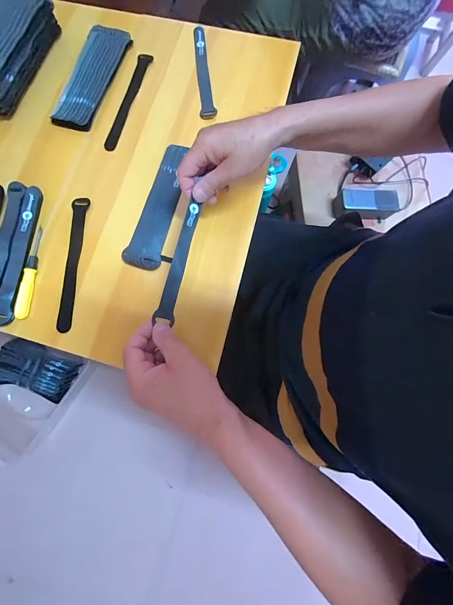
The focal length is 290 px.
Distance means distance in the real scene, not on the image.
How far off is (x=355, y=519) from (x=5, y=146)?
690 mm

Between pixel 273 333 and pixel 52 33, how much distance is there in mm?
643

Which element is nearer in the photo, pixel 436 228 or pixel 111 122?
pixel 436 228

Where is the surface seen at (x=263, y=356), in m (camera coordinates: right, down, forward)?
(0.056, 0.083, 0.482)

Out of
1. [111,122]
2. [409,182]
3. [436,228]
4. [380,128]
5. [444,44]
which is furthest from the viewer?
[444,44]

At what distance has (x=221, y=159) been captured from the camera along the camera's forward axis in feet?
1.040

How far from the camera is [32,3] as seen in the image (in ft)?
1.230

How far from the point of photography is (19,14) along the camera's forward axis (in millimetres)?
371

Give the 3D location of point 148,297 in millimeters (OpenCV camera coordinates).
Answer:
(-112, -10, 400)

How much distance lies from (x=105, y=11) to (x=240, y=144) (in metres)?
0.457

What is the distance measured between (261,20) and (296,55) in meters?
0.213

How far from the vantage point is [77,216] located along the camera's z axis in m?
0.400

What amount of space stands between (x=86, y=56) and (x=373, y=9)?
57.2 centimetres

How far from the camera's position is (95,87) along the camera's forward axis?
420mm

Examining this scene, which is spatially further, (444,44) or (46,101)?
(444,44)

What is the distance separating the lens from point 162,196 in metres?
0.413

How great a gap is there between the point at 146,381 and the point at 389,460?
224mm

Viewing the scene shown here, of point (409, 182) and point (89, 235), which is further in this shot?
point (409, 182)

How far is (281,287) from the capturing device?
1.632 ft

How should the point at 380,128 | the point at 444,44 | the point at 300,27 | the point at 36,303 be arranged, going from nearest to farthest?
the point at 380,128 → the point at 36,303 → the point at 300,27 → the point at 444,44

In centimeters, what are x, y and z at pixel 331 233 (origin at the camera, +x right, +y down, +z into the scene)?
(17.2, -11.7, 48.2)

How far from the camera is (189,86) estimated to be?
45.9 centimetres

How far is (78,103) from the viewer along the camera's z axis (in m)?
0.413
